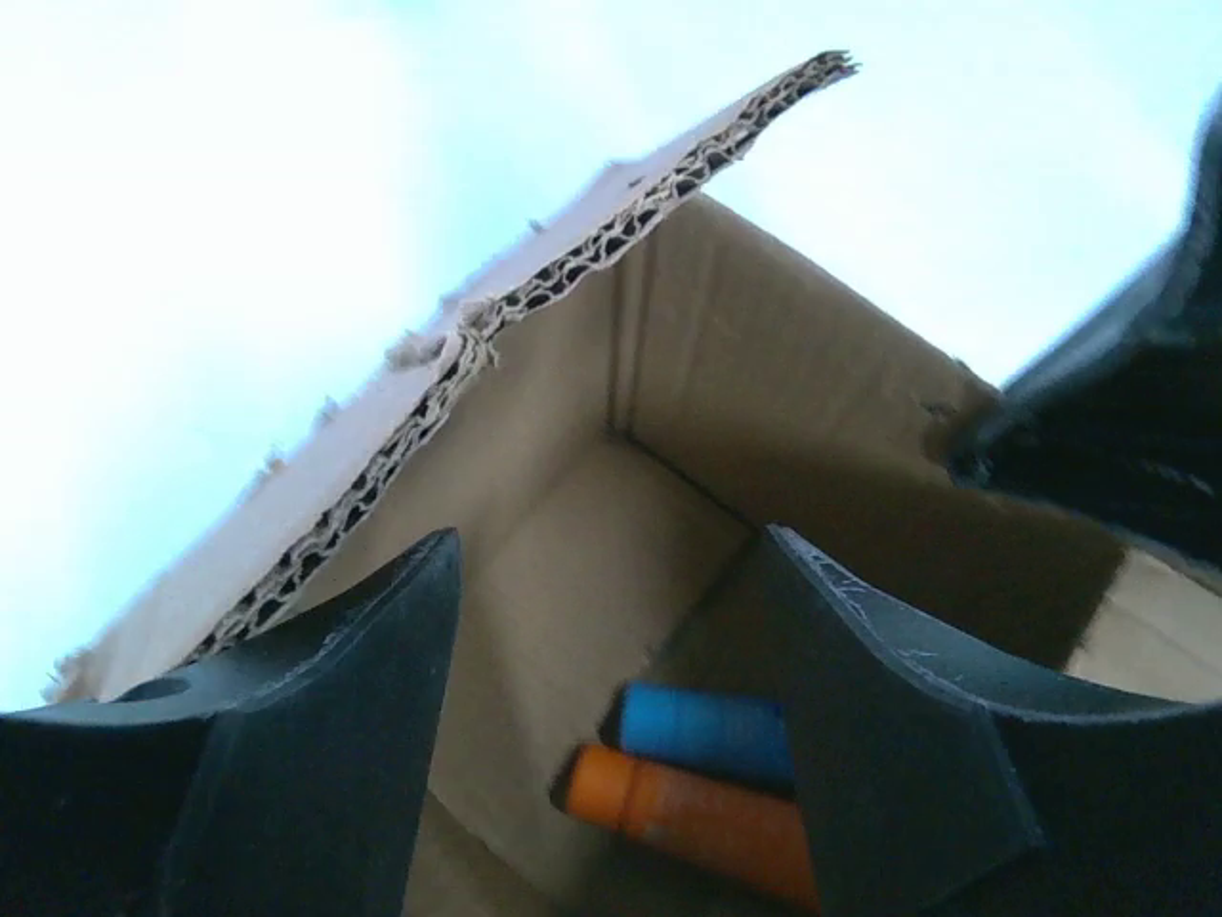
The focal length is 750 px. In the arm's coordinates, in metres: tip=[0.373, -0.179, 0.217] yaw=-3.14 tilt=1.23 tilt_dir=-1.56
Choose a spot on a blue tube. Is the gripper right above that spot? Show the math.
Blue tube: at (728, 736)
Going straight down, the gripper lands at: (615, 662)
Error right in the picture: about 0.044 m
Error up in the picture: about -0.030 m
Picture right, in the arm's axes = (cos(yaw), sin(yaw)) = (cos(-3.14), sin(-3.14)) = (-1.000, -0.002)
Picture up, in the arm's axes = (-sin(yaw), cos(yaw)) = (0.002, -1.000)
Move = error right * picture right + error up * picture up = 0.044 * (-1.000, -0.002) + (-0.030) * (0.002, -1.000) = (-0.044, 0.030) m
Target = tip + move = (0.373, -0.179) + (-0.044, 0.030) = (0.329, -0.149) m
Length of the move = sqrt((-0.044)^2 + 0.030^2) = 0.053 m
Lined up (within 0.02 m)? 0.053 >= 0.02, so no
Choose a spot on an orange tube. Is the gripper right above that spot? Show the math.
Orange tube: at (728, 830)
Going straight down, the gripper lands at: (615, 662)
Error right in the picture: about 0.041 m
Error up in the picture: about -0.062 m
Picture right, in the arm's axes = (cos(yaw), sin(yaw)) = (cos(-3.14), sin(-3.14)) = (-1.000, -0.002)
Picture up, in the arm's axes = (-sin(yaw), cos(yaw)) = (0.002, -1.000)
Move = error right * picture right + error up * picture up = 0.041 * (-1.000, -0.002) + (-0.062) * (0.002, -1.000) = (-0.041, 0.062) m
Target = tip + move = (0.373, -0.179) + (-0.041, 0.062) = (0.332, -0.117) m
Length of the move = sqrt((-0.041)^2 + 0.062^2) = 0.074 m
Lined up (within 0.02 m)? 0.074 >= 0.02, so no
